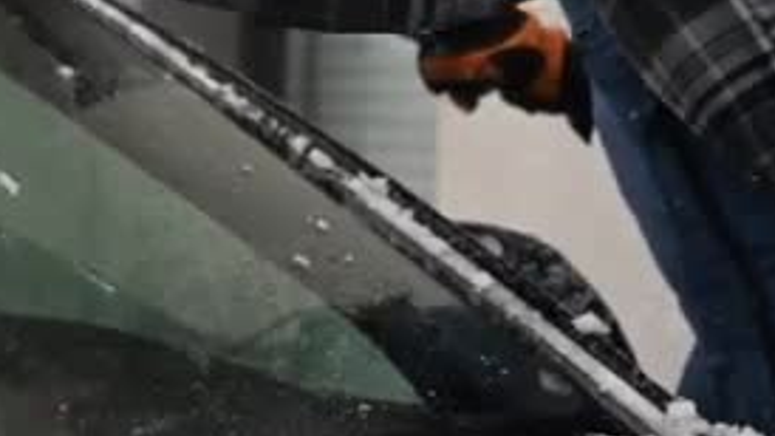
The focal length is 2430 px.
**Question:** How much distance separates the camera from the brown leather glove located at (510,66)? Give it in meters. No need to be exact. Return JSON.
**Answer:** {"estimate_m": 2.4}

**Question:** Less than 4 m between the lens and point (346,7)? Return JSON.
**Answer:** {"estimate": true}

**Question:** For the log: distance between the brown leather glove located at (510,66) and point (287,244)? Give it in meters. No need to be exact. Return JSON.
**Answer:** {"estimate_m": 0.8}

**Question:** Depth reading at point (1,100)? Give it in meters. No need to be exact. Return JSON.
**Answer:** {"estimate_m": 1.7}

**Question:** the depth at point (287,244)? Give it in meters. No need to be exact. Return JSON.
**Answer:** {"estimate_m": 1.7}

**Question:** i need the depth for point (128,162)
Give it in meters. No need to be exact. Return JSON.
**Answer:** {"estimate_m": 1.7}

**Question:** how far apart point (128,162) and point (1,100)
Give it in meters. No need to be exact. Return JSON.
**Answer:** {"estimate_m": 0.1}

